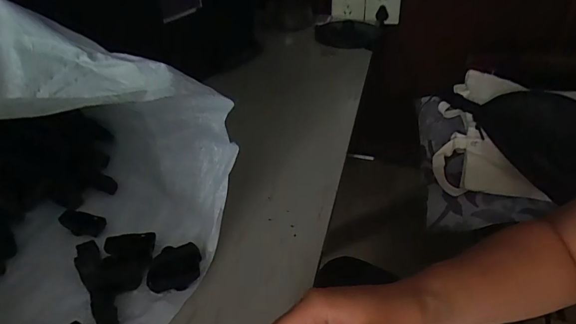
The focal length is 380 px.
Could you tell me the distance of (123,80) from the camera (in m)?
0.340

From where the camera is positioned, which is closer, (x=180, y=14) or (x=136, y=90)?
(x=136, y=90)

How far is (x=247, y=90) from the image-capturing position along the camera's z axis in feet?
2.579

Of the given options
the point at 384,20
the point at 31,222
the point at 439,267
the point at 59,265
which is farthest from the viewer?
the point at 384,20

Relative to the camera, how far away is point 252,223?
1.356ft

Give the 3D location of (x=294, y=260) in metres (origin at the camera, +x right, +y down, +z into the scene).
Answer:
(0.006, 0.098, 0.375)

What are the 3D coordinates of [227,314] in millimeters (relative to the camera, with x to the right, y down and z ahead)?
(-52, 132, 329)

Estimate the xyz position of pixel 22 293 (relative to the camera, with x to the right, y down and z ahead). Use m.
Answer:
(-0.246, 0.123, 0.353)

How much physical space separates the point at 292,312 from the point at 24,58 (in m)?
0.321

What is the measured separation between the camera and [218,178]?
15.41 inches

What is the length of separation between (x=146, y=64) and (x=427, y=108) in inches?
25.71

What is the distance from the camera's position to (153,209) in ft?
1.374

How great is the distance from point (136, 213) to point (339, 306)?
271mm

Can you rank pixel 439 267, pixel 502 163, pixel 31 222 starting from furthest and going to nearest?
pixel 502 163, pixel 31 222, pixel 439 267

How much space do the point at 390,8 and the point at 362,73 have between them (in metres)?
0.175

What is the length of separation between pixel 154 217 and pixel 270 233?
0.127 m

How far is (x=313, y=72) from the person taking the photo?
74.9 centimetres

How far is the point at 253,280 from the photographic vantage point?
35.7cm

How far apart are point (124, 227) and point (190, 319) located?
0.464ft

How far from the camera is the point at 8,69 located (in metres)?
0.341

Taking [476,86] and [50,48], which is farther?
[476,86]

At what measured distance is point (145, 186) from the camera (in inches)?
17.46
